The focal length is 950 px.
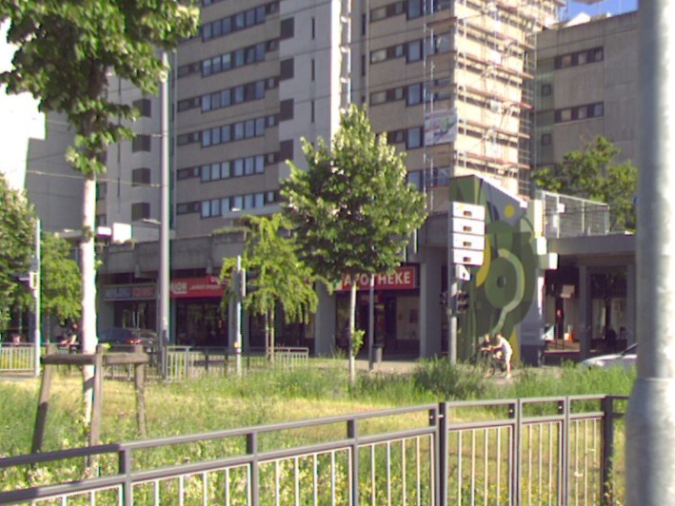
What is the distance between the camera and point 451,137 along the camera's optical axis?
57.7m

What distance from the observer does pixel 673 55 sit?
200 centimetres

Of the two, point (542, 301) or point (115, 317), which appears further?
point (115, 317)

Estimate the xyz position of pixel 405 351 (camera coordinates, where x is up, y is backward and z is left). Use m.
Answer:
(-5.35, -52.70, -3.90)

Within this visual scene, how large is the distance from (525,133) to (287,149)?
53.6 ft

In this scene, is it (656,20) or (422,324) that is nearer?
(656,20)

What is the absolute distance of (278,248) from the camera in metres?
42.2

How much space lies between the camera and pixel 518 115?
6419cm

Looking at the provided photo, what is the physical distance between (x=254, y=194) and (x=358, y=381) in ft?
171

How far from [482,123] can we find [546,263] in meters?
23.8

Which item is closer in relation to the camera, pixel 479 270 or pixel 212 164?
pixel 479 270

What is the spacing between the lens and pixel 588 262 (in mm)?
39316

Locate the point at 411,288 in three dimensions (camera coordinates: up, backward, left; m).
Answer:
(-1.70, -45.62, -3.70)

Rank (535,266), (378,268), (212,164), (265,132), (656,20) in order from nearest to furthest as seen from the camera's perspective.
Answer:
(656,20) → (378,268) → (535,266) → (265,132) → (212,164)

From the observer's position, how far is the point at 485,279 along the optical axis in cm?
4113

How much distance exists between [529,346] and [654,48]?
1498 inches

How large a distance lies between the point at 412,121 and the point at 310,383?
42.6 metres

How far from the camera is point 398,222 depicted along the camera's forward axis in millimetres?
21648

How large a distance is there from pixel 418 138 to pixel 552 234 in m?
18.3

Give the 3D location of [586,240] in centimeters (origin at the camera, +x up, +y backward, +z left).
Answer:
(61, -4518, -1213)

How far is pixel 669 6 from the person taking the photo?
2.05m

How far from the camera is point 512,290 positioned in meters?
40.1

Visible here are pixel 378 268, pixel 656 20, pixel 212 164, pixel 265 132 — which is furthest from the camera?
pixel 212 164
